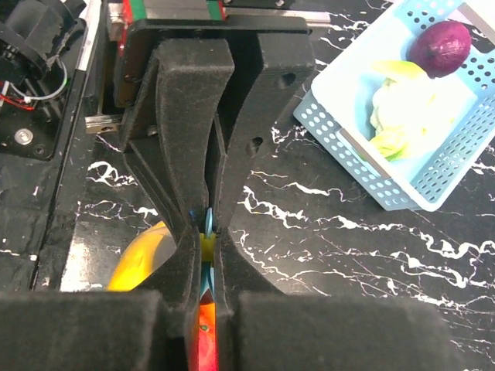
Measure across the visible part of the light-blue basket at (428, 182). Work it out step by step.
True size ≈ 20.9 cm
Edges: (359, 35), (479, 154)
Size in the image = √((479 − 359)² + (154 − 35)²) = 169 px
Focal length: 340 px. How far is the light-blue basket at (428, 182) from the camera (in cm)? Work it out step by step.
Distance from the camera = focal length × true size ÷ size in the image = 340 × 20.9 ÷ 169 = 42.0 cm
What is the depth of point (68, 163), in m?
0.405
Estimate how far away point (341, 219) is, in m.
0.453
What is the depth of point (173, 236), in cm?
17.7
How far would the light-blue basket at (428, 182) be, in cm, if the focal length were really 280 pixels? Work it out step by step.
Distance from the camera = focal length × true size ÷ size in the image = 280 × 20.9 ÷ 169 = 34.6 cm
